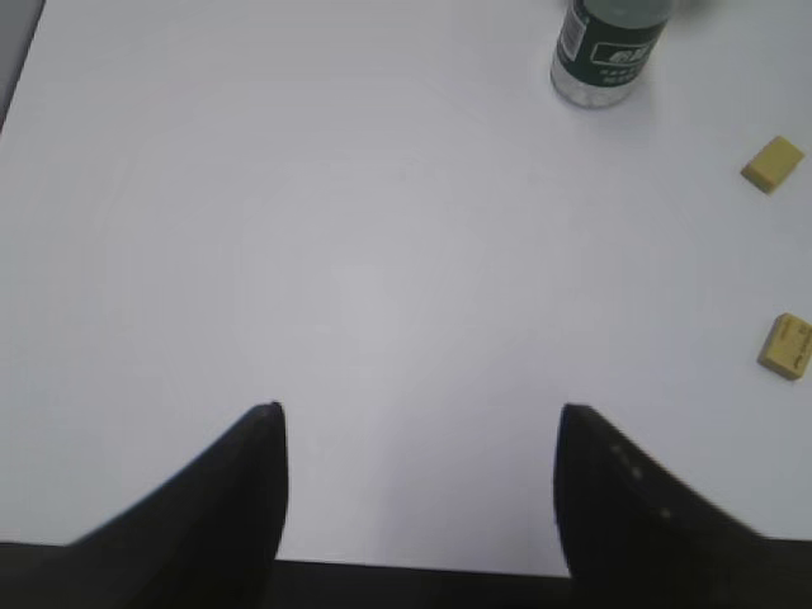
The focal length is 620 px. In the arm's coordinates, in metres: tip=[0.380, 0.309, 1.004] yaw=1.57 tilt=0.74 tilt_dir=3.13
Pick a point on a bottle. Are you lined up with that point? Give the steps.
Bottle: at (607, 38)
Going straight down, the gripper lands at: (407, 498)
Offset right in the picture: about 0.115 m
Offset up in the picture: about 0.255 m
Picture right, in the arm's axes = (cos(yaw), sin(yaw)) = (cos(1.57), sin(1.57)) = (0.001, 1.000)
Picture up, in the arm's axes = (-sin(yaw), cos(yaw)) = (-1.000, 0.001)
Move = offset right * picture right + offset up * picture up = 0.115 * (0.001, 1.000) + 0.255 * (-1.000, 0.001) = (-0.255, 0.115) m
Target = tip + move = (0.380, 0.309) + (-0.255, 0.115) = (0.125, 0.424) m
Length of the move = sqrt((-0.255)^2 + 0.115^2) = 0.280 m
Lined up (within 0.02 m)? 0.280 >= 0.02, so no
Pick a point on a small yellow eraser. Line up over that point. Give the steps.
Small yellow eraser: at (784, 354)
Going straight down, the gripper lands at: (407, 498)
Offset right in the picture: about 0.212 m
Offset up in the picture: about 0.079 m
Picture right, in the arm's axes = (cos(yaw), sin(yaw)) = (cos(1.57), sin(1.57)) = (0.001, 1.000)
Picture up, in the arm's axes = (-sin(yaw), cos(yaw)) = (-1.000, 0.001)
Move = offset right * picture right + offset up * picture up = 0.212 * (0.001, 1.000) + 0.079 * (-1.000, 0.001) = (-0.079, 0.212) m
Target = tip + move = (0.380, 0.309) + (-0.079, 0.212) = (0.301, 0.521) m
Length of the move = sqrt((-0.079)^2 + 0.212^2) = 0.226 m
Lined up already (within 0.02 m)? 0.226 >= 0.02, so no
